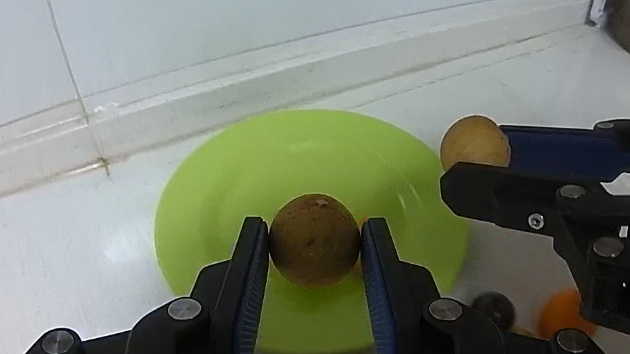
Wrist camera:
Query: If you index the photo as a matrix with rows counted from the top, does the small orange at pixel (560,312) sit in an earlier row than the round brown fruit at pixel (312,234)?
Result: No
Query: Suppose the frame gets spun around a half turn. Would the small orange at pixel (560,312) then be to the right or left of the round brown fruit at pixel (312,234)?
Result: Left
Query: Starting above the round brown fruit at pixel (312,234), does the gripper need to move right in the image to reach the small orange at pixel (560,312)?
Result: Yes
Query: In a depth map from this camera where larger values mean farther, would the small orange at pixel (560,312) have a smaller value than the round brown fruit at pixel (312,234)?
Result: No
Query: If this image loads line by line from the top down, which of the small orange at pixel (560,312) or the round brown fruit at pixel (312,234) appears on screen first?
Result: The round brown fruit
